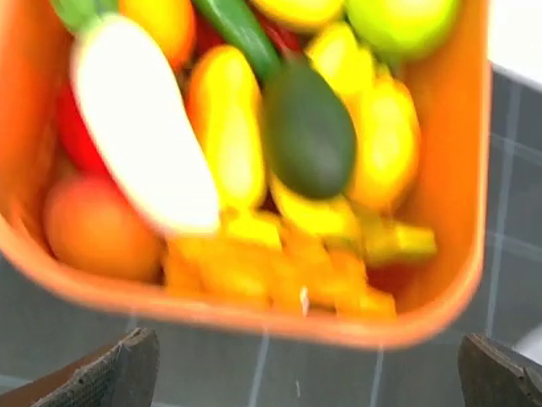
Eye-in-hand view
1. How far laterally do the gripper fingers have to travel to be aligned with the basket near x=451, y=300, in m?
Right by 0.079 m.
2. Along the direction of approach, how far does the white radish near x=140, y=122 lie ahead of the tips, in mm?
Roughly 159 mm.
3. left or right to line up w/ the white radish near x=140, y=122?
Left.
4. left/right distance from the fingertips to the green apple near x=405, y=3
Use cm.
Right by 6.3 cm.
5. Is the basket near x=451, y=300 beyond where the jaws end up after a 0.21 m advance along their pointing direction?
No.
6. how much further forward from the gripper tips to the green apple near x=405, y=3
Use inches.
Roughly 11.2 in.
